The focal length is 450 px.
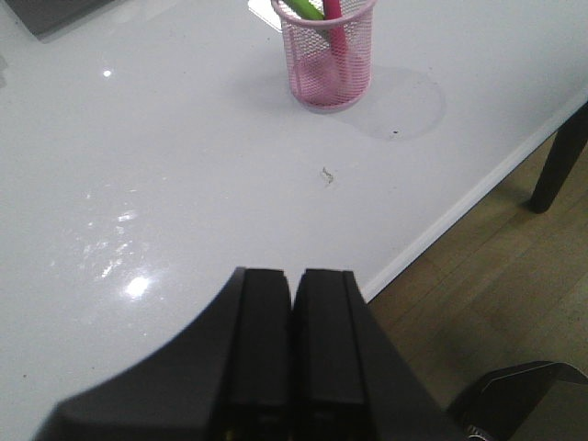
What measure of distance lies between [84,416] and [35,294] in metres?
0.355

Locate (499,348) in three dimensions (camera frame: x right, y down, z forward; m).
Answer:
(0.460, 0.334, 1.023)

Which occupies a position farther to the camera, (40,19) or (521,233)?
(521,233)

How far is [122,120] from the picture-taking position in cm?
45.1

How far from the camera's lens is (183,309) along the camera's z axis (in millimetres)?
343

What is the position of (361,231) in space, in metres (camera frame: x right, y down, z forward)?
(0.053, 0.025, 0.360)

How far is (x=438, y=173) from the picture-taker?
0.380 m

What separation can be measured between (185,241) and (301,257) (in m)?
0.099

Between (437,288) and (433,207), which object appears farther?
(437,288)

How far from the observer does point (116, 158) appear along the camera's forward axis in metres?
0.427

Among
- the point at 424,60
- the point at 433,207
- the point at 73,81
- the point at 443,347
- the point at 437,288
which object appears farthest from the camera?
the point at 437,288

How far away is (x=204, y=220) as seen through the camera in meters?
0.381

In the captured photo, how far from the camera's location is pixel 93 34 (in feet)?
1.731

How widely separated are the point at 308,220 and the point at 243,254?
2.33 inches

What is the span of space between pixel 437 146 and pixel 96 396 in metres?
0.371

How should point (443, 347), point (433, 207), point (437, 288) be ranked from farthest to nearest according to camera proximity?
1. point (437, 288)
2. point (443, 347)
3. point (433, 207)

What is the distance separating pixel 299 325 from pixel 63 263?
33.7 cm

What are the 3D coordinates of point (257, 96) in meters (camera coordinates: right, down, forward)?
(-0.037, -0.104, 0.448)

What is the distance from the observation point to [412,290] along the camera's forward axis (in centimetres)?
111.2

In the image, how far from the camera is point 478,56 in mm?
443

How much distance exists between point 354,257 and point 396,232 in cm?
4.0

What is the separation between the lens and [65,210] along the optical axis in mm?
401

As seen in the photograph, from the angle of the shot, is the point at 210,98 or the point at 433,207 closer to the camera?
the point at 433,207
